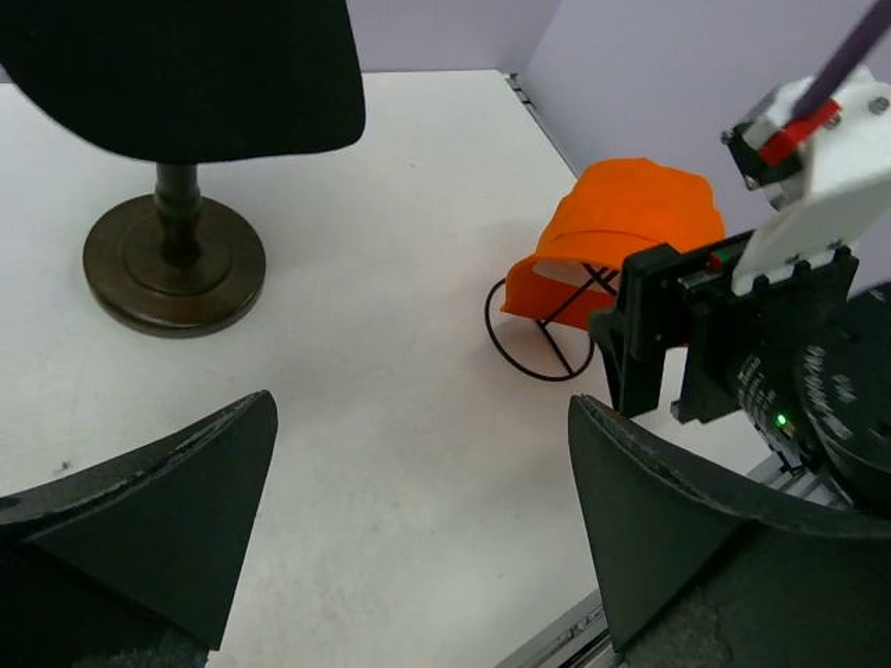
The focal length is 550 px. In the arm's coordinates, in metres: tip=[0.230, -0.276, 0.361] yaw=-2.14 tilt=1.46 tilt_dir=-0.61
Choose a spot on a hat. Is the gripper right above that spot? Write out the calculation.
Hat: at (629, 205)
Going straight down, the gripper lands at: (274, 583)
Offset right in the picture ≈ 0.198 m
Offset up in the picture ≈ 0.256 m
Picture right, in the arm's axes = (cos(yaw), sin(yaw)) = (cos(-2.14), sin(-2.14)) = (-0.539, -0.842)
Picture up, in the arm's axes = (-sin(yaw), cos(yaw)) = (0.842, -0.539)
Move = offset right · picture right + offset up · picture up = 0.198 · (-0.539, -0.842) + 0.256 · (0.842, -0.539) = (0.109, -0.305) m
Goal = tip + move = (0.230, -0.276) + (0.109, -0.305) = (0.339, -0.581) m
Distance to move = √(0.109² + (-0.305)²) = 0.324 m
Lined up (within 0.02 m)? 0.324 ≥ 0.02, so no
